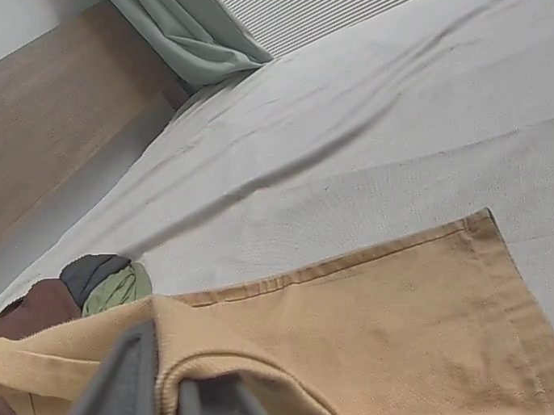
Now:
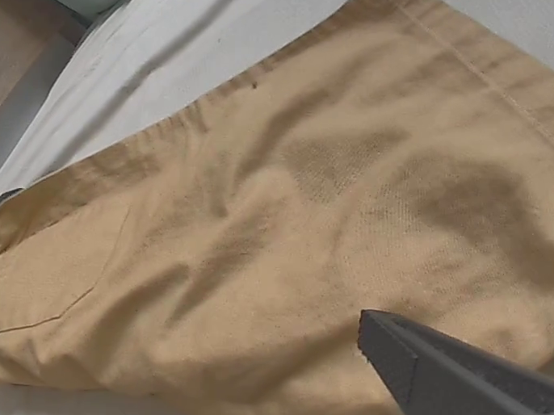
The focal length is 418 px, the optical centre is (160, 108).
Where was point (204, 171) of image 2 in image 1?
[299, 324]
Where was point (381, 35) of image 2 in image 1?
[456, 261]
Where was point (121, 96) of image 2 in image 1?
[224, 201]
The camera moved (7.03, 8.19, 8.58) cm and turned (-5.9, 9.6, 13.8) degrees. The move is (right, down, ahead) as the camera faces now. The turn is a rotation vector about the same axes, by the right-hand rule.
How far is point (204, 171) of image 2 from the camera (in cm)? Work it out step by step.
In image 1: (299, 324)
Lens distortion: too large to triangulate
Estimated depth ≈ 27.5 cm
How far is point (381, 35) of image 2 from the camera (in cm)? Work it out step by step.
In image 1: (456, 261)
Lens distortion: too large to triangulate
Estimated depth ≈ 24.1 cm
